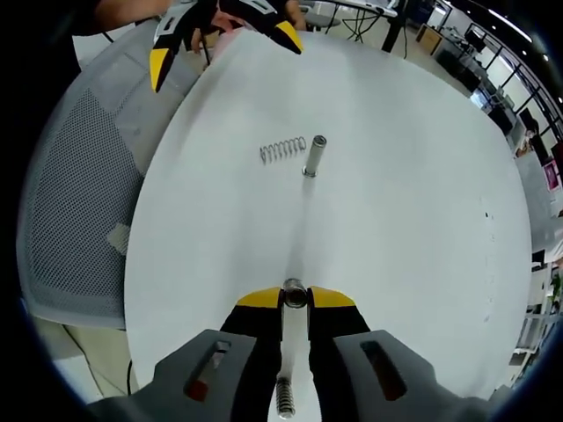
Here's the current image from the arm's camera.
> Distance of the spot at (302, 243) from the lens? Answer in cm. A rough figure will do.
18 centimeters
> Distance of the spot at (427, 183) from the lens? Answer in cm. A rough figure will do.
21 centimeters
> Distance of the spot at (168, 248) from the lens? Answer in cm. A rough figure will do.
16 centimeters
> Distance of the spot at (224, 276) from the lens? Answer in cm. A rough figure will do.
16 centimeters
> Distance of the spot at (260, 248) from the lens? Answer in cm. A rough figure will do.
17 centimeters
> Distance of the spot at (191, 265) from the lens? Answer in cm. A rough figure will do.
16 centimeters
